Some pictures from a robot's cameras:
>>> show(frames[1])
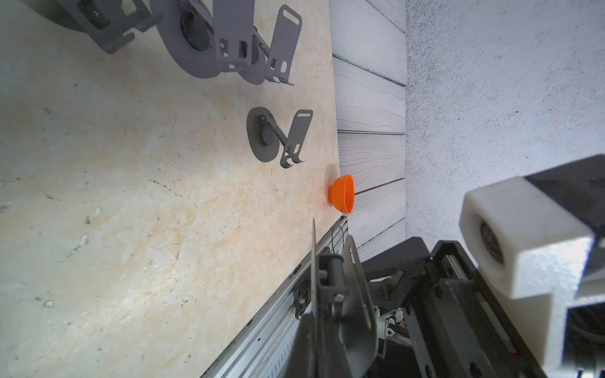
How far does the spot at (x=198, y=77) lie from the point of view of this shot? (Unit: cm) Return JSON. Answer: {"result_cm": 24.3}
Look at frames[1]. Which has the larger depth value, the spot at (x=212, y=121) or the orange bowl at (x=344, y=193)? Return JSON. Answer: {"result": "orange bowl at (x=344, y=193)"}
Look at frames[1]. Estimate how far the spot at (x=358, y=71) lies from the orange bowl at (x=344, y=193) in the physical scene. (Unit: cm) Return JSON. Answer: {"result_cm": 36.0}
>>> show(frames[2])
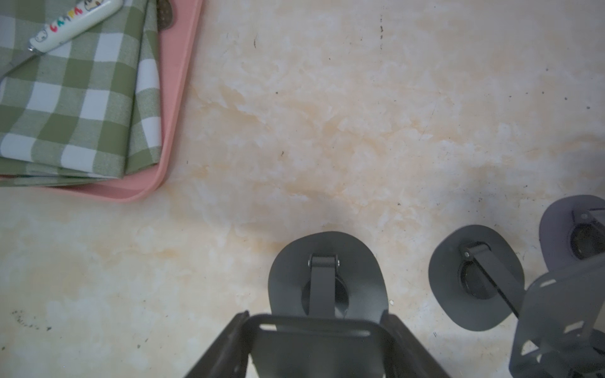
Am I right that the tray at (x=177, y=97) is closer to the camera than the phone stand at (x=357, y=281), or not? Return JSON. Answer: {"result": false}
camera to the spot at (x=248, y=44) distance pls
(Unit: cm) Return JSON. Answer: {"result_cm": 19.9}
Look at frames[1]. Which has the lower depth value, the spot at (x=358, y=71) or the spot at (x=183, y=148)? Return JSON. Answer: {"result": "spot at (x=183, y=148)"}
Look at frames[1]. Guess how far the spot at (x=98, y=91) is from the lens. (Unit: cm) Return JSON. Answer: {"result_cm": 16.6}
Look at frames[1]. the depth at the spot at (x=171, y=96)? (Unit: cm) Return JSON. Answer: {"result_cm": 21.6}
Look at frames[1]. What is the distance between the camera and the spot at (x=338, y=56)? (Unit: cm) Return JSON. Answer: {"result_cm": 65.4}
